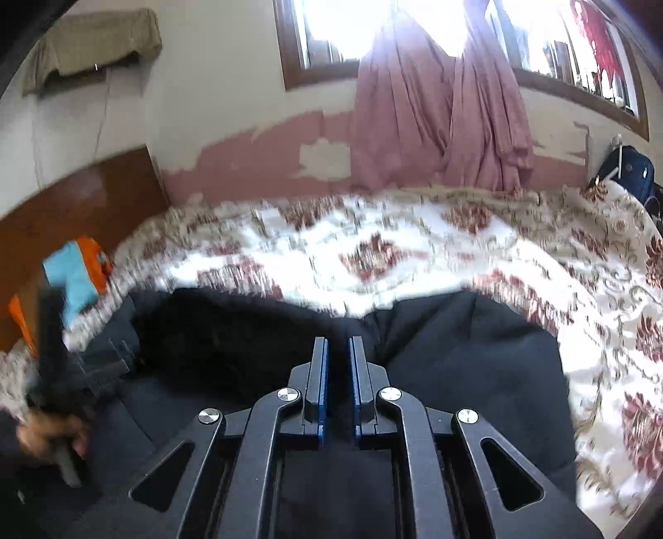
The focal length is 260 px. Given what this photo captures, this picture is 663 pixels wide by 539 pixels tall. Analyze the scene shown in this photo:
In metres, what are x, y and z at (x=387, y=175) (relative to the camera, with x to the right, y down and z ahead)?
(0.192, -0.375, 0.849)

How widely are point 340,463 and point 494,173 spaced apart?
918 mm

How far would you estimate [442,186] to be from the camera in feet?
2.599

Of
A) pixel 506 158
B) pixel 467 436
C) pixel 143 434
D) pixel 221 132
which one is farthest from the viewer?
pixel 221 132

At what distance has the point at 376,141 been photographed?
793 millimetres

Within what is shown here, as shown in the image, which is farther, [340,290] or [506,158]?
[506,158]

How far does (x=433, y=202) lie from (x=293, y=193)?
600mm

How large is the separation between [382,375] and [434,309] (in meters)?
0.138

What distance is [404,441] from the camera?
5.4 centimetres

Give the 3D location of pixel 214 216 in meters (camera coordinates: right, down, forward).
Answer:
(-0.435, -0.235, 0.846)

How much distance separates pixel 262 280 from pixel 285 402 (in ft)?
1.201

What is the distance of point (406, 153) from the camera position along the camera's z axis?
2.534ft

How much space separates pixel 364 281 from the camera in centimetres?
46.7

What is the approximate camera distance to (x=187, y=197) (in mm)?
1187

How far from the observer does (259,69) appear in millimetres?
748

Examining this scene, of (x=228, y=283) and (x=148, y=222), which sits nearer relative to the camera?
(x=228, y=283)

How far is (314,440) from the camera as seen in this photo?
0.063 meters

